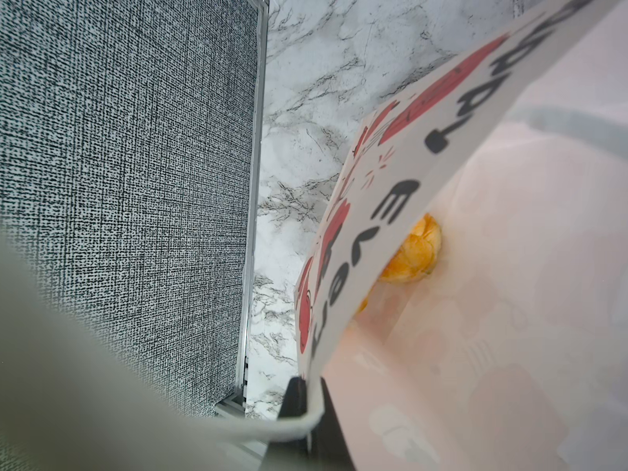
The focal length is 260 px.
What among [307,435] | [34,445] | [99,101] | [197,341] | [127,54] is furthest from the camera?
[197,341]

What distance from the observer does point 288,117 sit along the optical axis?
40.4cm

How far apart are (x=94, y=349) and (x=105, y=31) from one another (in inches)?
13.12

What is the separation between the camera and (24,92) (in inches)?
9.10

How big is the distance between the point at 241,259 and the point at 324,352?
44.0 centimetres

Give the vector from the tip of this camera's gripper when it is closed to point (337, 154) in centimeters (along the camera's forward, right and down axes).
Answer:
(27.6, 3.7, -15.7)

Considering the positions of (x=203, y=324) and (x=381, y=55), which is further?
(x=203, y=324)

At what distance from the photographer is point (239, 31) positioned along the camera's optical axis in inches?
17.84

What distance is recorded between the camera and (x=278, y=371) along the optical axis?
0.404 metres

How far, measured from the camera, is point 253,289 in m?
0.426

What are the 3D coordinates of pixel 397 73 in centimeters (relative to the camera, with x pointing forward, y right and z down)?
(34.0, 10.4, -19.0)

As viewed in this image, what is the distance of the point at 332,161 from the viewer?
373mm

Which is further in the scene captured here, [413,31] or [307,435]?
[413,31]

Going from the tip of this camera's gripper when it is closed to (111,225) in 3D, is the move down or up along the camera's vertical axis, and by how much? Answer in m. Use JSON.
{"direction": "up", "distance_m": 0.063}

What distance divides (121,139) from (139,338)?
9.42 inches

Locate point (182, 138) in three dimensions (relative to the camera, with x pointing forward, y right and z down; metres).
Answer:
(0.376, -0.192, -0.132)

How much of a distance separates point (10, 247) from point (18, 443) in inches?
8.28

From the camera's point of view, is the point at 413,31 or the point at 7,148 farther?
the point at 413,31

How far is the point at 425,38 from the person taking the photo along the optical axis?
32.7cm

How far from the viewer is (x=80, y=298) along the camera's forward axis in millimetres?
279

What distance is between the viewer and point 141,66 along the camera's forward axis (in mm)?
318

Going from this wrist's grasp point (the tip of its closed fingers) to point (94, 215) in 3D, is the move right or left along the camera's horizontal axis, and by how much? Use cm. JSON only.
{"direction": "left", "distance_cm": 24.5}

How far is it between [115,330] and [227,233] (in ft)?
0.691

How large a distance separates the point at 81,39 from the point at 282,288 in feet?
1.174

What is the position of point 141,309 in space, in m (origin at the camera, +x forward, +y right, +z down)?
(0.339, -0.232, 0.094)

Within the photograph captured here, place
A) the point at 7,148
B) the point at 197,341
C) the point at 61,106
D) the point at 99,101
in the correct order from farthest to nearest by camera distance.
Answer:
the point at 197,341 → the point at 99,101 → the point at 61,106 → the point at 7,148

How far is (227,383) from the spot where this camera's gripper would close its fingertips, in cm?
47.0
